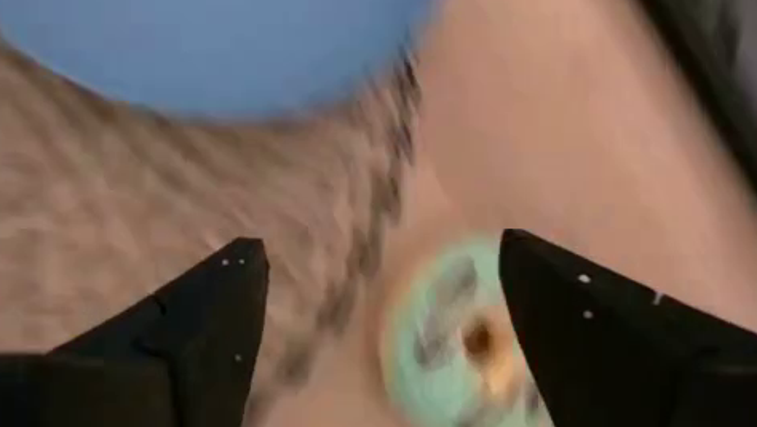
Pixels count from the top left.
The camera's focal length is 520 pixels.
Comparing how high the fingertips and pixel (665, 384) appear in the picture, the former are higher.
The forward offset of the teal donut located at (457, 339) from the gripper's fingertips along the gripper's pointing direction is 6.1 cm.
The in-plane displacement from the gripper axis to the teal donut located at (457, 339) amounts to 3.4 cm right and 7.4 cm down.
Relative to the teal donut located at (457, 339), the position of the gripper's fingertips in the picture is higher.
